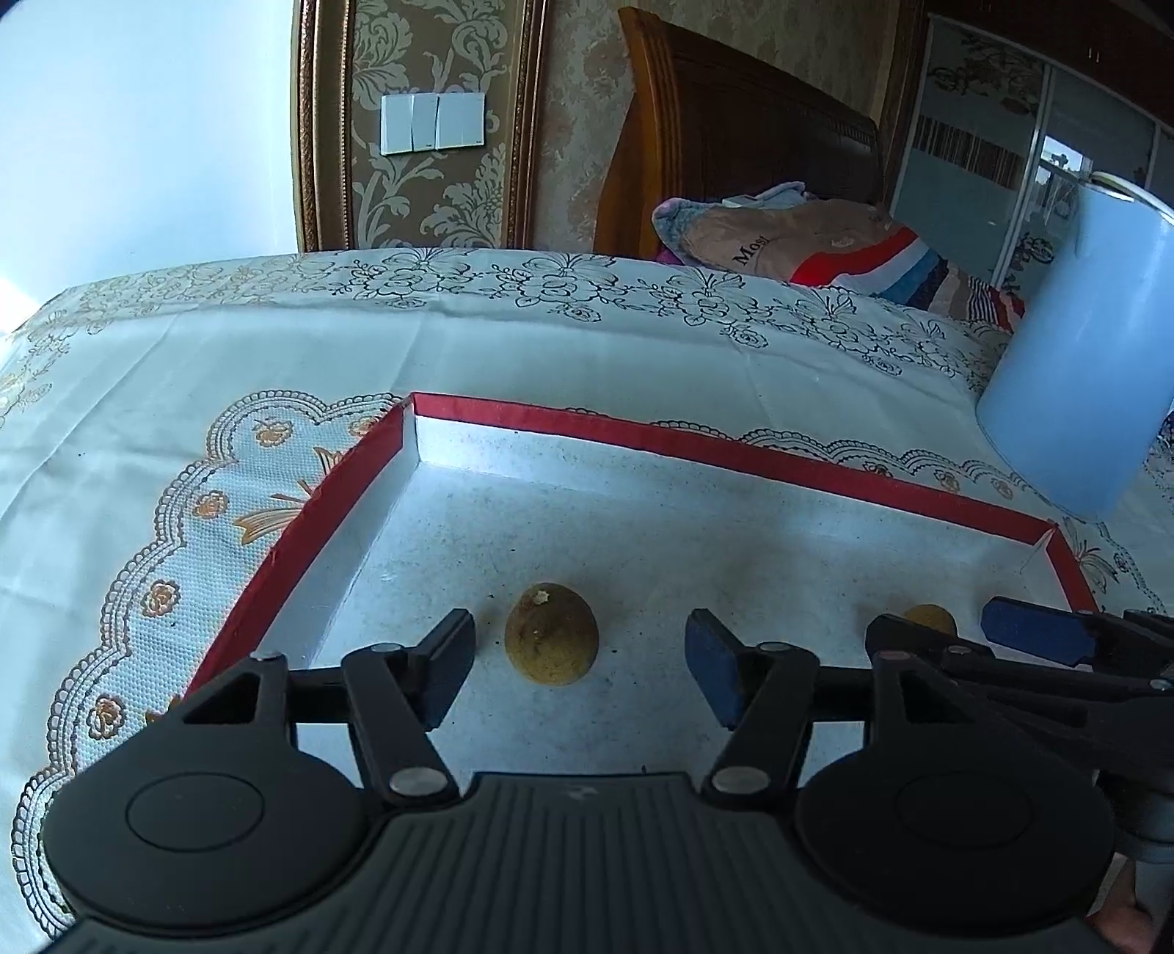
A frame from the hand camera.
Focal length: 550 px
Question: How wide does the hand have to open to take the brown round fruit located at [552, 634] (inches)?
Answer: Roughly 1.1 inches.

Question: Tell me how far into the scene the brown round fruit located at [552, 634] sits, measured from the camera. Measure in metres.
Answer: Around 0.153 metres.

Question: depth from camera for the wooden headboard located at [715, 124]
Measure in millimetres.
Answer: Estimated at 988 millimetres.

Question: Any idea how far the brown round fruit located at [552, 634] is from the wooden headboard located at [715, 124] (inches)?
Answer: It comes to 48.3 inches.

